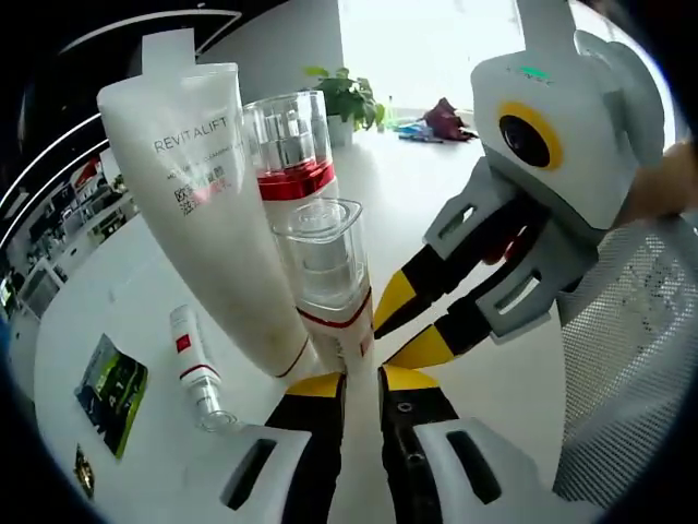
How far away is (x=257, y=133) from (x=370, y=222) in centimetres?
24.1

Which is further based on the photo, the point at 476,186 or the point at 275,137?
the point at 476,186

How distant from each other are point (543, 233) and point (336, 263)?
0.10 meters

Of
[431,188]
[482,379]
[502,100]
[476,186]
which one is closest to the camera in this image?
[502,100]

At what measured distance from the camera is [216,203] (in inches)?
2.68

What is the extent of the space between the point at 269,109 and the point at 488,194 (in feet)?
0.38

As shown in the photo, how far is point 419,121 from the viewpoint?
2.929 ft

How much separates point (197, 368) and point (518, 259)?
0.21 meters

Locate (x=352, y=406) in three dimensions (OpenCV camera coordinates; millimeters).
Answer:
(-1, 96, 132)

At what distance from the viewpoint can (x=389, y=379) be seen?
0.09 metres

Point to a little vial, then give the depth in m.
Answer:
[197, 365], 0.129 m

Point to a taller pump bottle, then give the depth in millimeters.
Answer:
(289, 152), 96 millimeters

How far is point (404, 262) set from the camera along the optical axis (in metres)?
0.24

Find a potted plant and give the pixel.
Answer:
(349, 99)

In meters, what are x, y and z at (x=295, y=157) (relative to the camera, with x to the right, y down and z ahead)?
(-0.028, -0.049, 0.099)

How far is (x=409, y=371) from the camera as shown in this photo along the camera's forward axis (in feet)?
0.32

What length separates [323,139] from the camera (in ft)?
0.35

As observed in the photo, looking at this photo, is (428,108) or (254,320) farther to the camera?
(428,108)

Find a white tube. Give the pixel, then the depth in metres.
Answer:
[213, 186], 0.066 metres

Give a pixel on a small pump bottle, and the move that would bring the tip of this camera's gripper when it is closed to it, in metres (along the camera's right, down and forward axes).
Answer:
(327, 272), offset (-0.006, -0.047, -0.047)

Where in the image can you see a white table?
[109, 294]

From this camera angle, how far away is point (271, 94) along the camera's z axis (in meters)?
2.08

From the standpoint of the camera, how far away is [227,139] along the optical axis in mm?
68
